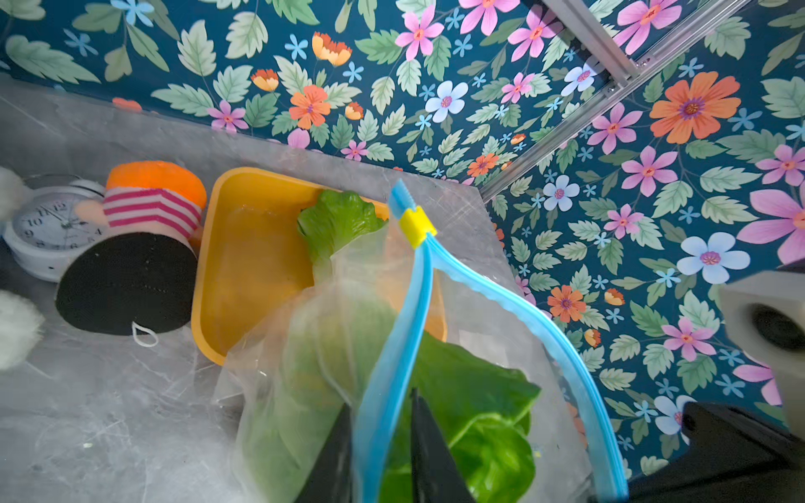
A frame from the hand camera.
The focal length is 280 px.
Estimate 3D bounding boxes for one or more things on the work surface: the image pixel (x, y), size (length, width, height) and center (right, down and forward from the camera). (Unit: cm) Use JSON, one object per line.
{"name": "plush doll", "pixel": [141, 273], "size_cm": [15.6, 9.8, 10.0], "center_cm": [-27.5, 0.6, 28.6]}

